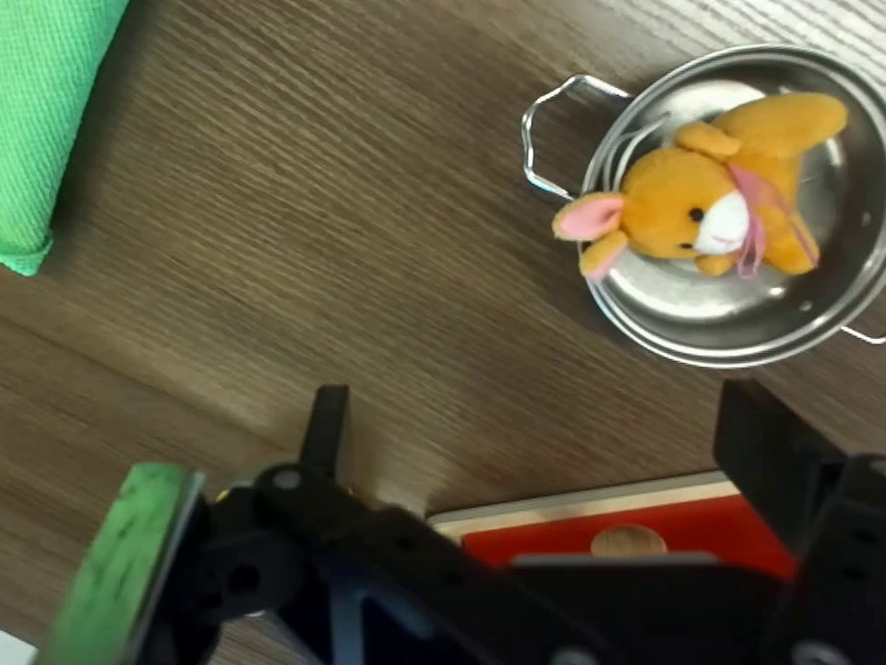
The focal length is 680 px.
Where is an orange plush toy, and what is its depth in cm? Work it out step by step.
Position in the image: (703, 201)
Edges: (698, 123), (703, 271)
Span in pixels = sqrt((703 - 698)^2 + (271 - 123)^2) = 148 px
Actual span ≈ 4.7 cm
Depth = focal length * actual span / span in pixels = 680 * 4.7 / 148 = 21.6 cm
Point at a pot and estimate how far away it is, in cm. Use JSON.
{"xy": [724, 321], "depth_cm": 25.0}
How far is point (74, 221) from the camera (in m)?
0.268
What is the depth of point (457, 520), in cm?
28.7
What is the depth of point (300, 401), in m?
0.284
